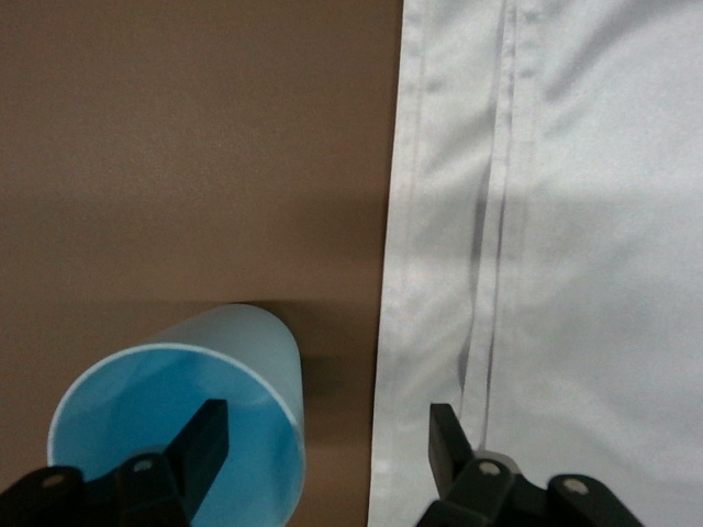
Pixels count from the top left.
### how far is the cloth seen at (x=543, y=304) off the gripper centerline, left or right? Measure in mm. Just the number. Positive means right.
101

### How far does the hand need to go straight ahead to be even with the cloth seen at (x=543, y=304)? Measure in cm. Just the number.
4.4

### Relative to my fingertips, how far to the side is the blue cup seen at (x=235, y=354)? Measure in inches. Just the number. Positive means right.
-1.0

